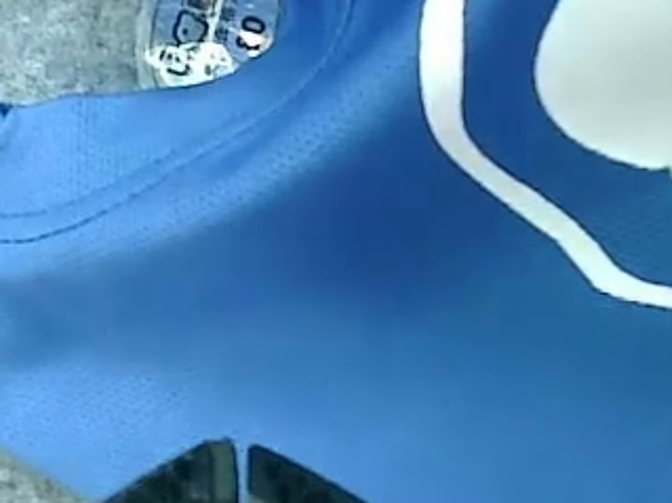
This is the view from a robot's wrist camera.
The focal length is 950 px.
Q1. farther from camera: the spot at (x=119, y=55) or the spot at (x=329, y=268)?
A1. The spot at (x=119, y=55)

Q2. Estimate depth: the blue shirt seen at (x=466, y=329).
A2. 0.154 m

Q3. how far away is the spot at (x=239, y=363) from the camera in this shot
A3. 0.161 m

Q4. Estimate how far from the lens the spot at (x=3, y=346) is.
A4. 0.164 m

